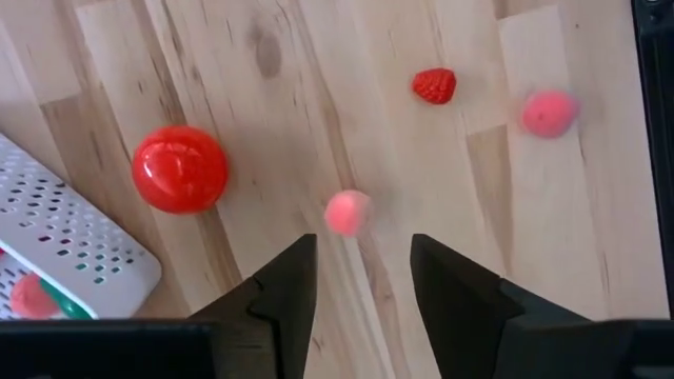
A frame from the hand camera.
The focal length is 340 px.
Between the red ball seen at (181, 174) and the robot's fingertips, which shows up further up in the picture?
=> The red ball seen at (181, 174)
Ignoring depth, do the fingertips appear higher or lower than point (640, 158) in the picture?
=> Lower
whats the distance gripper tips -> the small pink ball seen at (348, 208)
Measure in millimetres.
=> 110 millimetres
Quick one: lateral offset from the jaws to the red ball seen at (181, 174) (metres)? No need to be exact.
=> Left: 0.10 metres
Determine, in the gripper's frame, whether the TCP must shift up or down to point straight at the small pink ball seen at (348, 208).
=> Down
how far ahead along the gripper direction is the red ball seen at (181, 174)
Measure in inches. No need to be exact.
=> 4 inches
